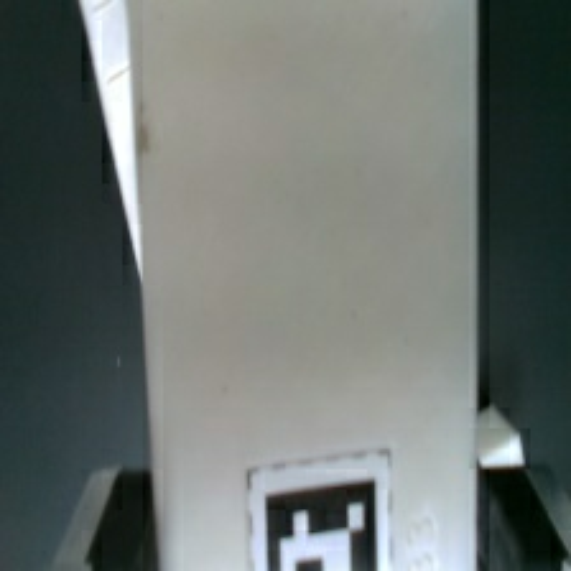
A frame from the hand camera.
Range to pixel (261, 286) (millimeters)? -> 72 millimeters
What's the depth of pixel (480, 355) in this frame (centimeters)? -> 24.1 centimeters
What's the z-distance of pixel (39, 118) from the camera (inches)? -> 9.0 inches
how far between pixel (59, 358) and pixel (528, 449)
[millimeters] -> 283 millimeters
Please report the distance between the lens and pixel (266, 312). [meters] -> 0.073 meters
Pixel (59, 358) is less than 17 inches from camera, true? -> Yep
